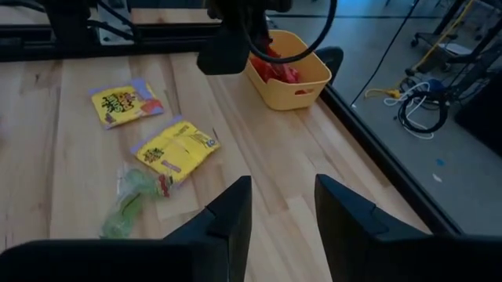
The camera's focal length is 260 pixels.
I need to line up with the packet near (128, 102). How far sideways in inches? left by 7.2 inches
How much reach is still needed along the approach axis to get level with the packet near (128, 102) in inches? 9.8 inches
